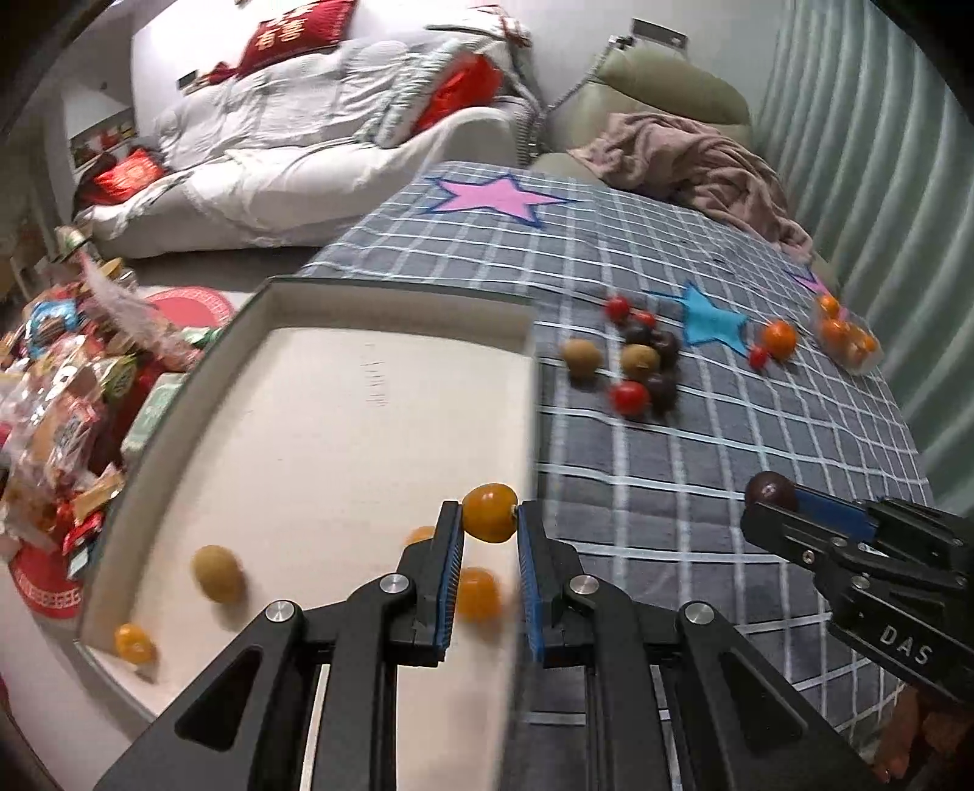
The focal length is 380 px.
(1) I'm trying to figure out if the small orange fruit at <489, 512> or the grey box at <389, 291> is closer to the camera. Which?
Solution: The small orange fruit
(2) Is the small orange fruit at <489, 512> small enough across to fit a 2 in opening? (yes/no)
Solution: Yes
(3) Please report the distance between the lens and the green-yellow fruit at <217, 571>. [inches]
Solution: About 4.9 in
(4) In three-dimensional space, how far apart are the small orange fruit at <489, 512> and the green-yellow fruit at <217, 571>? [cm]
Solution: About 12.7 cm
